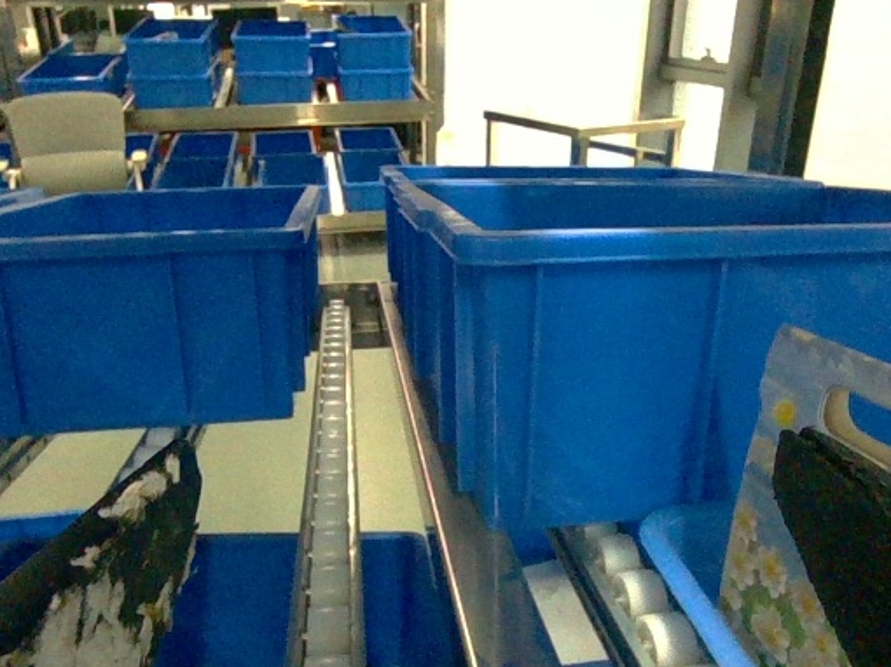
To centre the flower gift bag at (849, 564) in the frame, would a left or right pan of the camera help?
right
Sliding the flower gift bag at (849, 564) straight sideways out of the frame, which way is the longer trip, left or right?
left
